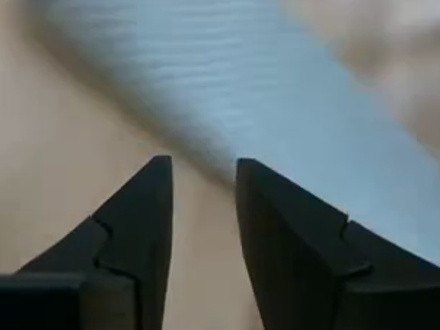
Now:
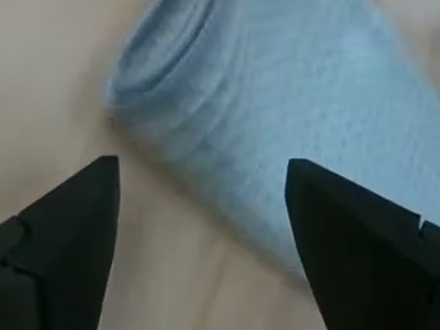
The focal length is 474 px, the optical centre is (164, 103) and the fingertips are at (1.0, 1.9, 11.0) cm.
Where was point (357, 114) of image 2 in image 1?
[244, 39]
